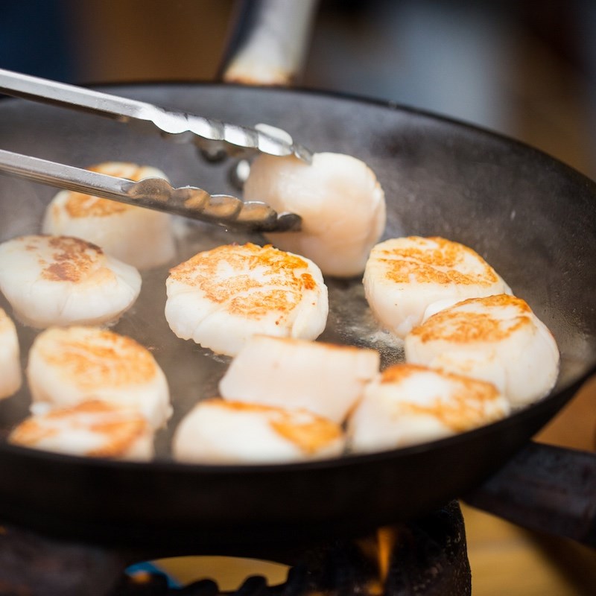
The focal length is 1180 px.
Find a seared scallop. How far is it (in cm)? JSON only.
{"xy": [254, 435], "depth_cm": 28.4}
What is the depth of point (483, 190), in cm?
42.0
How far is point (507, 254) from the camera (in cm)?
40.2
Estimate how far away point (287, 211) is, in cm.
38.6
